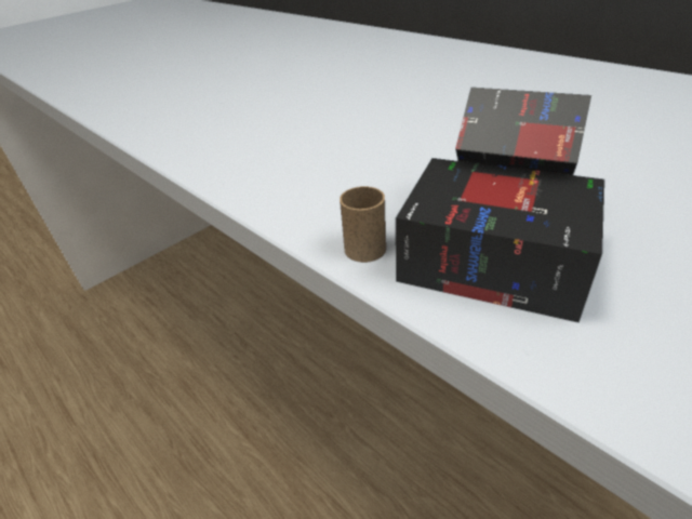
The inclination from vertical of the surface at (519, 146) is 52 degrees.
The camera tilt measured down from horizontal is 39 degrees.
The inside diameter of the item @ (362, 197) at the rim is 1.1 inches.
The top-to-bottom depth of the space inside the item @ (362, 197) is 1.6 inches.
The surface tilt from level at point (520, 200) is 0 degrees.
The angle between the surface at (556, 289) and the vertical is 0 degrees.
